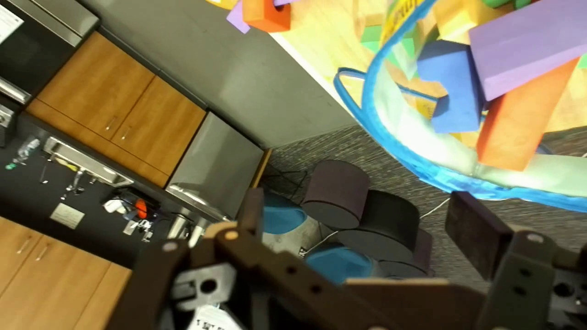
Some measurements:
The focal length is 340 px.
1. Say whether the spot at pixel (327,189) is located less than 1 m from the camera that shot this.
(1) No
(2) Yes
1
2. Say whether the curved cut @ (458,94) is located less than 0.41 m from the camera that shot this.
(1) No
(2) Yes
2
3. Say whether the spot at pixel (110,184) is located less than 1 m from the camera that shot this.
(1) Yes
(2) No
2
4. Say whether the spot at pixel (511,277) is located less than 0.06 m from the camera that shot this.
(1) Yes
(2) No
2
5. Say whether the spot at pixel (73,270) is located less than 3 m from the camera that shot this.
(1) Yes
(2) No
1
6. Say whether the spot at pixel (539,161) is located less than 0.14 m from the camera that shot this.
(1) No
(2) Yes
1
